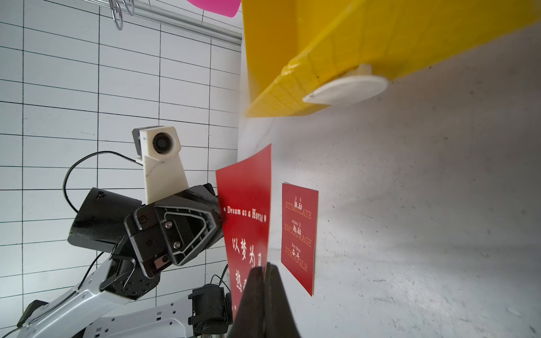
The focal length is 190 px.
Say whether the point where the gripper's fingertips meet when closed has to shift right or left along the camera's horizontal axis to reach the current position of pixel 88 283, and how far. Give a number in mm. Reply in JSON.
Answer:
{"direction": "left", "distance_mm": 293}

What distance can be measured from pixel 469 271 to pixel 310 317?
0.699ft

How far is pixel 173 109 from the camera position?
0.674m

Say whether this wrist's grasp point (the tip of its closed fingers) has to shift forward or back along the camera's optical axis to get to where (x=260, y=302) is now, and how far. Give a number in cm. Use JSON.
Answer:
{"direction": "back", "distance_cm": 2.4}

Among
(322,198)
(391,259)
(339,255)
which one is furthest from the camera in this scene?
(322,198)

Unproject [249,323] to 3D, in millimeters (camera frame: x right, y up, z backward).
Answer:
(-5, -46, -61)

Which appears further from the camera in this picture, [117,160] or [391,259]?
[117,160]

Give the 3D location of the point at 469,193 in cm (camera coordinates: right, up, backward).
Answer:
(13.5, -1.5, -12.4)

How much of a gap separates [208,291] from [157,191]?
0.341 m

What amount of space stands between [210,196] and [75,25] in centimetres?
76.3

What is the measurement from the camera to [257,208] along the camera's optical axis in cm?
11.1

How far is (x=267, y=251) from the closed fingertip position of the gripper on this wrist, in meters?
0.013

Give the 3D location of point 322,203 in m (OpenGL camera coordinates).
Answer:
(0.079, -0.044, -0.258)

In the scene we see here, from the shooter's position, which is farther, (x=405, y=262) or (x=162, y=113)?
(x=162, y=113)

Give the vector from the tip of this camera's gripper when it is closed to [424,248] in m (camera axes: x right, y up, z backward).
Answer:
(0.123, -0.007, -0.051)

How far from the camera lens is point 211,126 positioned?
28.50 inches

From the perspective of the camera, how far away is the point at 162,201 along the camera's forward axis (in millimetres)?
191

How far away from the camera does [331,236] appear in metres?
0.239

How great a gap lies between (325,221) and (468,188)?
14.7cm

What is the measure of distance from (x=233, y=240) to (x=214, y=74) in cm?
71.3

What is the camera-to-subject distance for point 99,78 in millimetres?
592

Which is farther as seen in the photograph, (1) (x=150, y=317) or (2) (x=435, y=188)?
(1) (x=150, y=317)

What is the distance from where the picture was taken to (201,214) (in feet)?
0.565

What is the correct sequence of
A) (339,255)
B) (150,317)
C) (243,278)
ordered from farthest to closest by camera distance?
(150,317), (339,255), (243,278)

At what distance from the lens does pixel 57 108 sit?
556 mm

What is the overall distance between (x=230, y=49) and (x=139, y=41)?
0.309 m

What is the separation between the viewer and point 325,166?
0.833 feet
